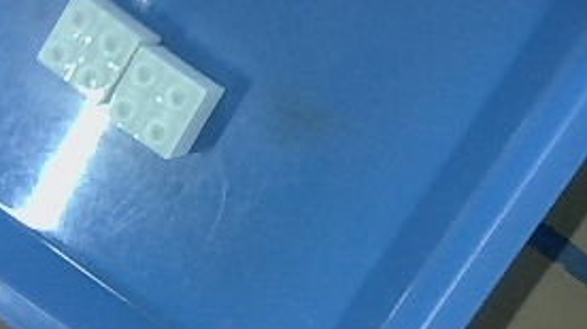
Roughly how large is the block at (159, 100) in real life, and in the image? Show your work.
True size ≈ 3.6 cm
Edge pixels: (123, 76), (203, 129)
Size in the image = sqrt((203 - 123)^2 + (129 - 76)^2) = 96 px
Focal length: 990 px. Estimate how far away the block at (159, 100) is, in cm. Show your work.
Distance = focal length * true size / size in the image = 990 * 3.6 / 96 = 37.1 cm
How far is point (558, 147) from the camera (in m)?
0.34
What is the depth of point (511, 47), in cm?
37.1
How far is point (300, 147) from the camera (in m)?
0.39
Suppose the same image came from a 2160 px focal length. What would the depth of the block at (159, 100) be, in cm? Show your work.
Distance = focal length * true size / size in the image = 2160 * 3.6 / 96 = 81.0 cm
